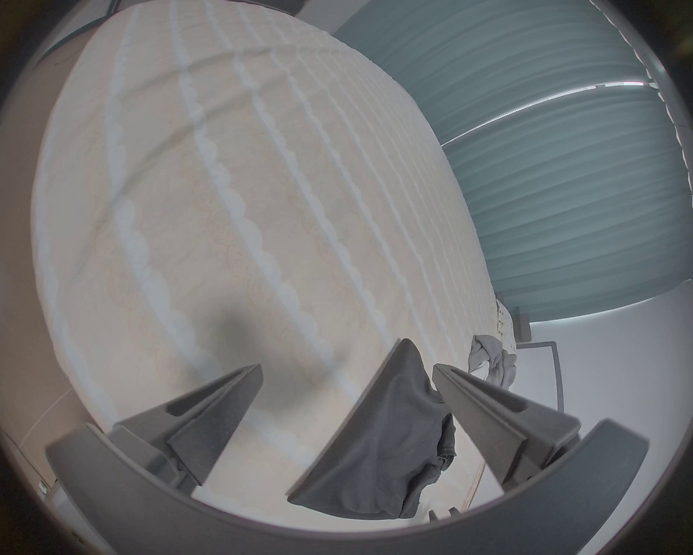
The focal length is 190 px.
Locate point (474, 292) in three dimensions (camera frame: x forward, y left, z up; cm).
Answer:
(62.4, -49.0, -5.3)

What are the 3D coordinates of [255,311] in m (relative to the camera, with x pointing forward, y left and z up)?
(0.126, 0.065, -0.024)

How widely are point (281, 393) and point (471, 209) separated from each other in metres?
1.652

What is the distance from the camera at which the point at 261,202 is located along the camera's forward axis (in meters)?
0.142

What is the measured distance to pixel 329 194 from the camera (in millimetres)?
198

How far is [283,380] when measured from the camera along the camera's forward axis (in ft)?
0.420

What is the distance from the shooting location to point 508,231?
113.1 cm

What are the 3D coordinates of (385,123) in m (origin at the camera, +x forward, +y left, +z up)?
(0.365, -0.095, 0.372)

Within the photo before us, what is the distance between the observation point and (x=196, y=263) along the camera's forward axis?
0.336 ft

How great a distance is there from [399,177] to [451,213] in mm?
371

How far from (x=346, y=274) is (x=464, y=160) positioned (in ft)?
5.053

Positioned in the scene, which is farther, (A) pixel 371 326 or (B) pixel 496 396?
(A) pixel 371 326

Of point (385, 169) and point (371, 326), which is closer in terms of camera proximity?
point (371, 326)

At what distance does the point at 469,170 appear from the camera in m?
1.120

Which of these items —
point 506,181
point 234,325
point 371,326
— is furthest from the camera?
point 506,181

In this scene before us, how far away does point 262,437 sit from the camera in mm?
104

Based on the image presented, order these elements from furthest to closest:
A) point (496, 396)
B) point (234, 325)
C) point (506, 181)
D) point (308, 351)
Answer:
1. point (506, 181)
2. point (308, 351)
3. point (234, 325)
4. point (496, 396)

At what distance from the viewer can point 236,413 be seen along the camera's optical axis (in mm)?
64

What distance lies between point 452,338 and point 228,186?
46.3 cm

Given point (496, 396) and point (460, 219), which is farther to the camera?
point (460, 219)

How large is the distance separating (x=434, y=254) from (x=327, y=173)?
0.281 metres

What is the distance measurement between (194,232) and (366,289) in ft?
0.560

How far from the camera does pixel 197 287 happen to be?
101 millimetres
